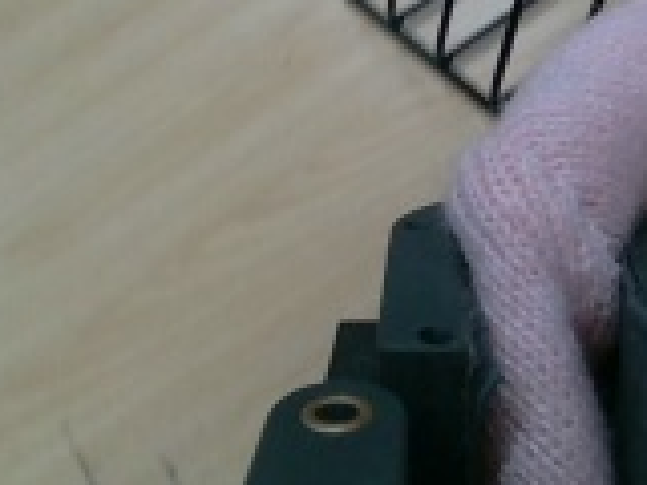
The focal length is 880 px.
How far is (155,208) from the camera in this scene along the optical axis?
1.069 ft

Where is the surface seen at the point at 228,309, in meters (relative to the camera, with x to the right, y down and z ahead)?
(-0.029, 0.021, 0.291)

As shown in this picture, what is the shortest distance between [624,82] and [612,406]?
40mm

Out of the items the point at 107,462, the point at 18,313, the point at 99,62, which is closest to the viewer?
the point at 107,462

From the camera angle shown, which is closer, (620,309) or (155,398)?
(620,309)

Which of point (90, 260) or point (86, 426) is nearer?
point (86, 426)

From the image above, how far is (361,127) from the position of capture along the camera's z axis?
12.57 inches

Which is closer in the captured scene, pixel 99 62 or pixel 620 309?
pixel 620 309

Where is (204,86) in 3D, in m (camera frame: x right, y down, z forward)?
(-0.045, -0.062, 0.355)

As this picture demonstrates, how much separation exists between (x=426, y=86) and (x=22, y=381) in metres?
0.17

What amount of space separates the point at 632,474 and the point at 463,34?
0.889ft

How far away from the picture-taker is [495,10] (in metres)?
0.34

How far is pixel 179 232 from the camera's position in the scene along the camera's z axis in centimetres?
31.6

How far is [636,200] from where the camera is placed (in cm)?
10.2

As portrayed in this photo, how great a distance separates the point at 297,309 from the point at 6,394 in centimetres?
9.8

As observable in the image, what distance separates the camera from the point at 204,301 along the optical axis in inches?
11.64

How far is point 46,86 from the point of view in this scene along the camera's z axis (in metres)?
0.38

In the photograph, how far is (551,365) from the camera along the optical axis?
0.09 meters

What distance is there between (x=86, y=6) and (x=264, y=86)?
0.11 metres

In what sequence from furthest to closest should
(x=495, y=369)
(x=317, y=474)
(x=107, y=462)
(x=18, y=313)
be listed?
(x=18, y=313)
(x=107, y=462)
(x=495, y=369)
(x=317, y=474)

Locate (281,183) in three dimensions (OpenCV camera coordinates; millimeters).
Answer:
(-14, -21, 315)

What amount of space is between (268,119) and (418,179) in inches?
2.71

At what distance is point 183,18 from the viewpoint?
38.4cm
